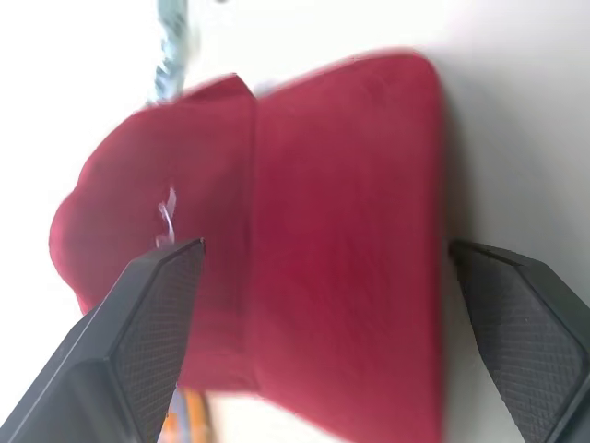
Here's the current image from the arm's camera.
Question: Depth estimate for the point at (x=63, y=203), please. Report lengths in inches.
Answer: The point at (x=63, y=203) lies at roughly 6.2 inches from the camera.

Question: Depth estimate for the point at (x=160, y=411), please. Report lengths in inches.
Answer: The point at (x=160, y=411) lies at roughly 2.7 inches from the camera.

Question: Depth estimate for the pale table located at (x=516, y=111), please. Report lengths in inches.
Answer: The pale table located at (x=516, y=111) lies at roughly 3.9 inches from the camera.

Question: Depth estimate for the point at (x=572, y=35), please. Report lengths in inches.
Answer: The point at (x=572, y=35) lies at roughly 3.6 inches from the camera.

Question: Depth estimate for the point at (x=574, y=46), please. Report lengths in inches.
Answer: The point at (x=574, y=46) lies at roughly 3.5 inches from the camera.

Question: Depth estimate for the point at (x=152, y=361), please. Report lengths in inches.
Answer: The point at (x=152, y=361) lies at roughly 2.7 inches from the camera.

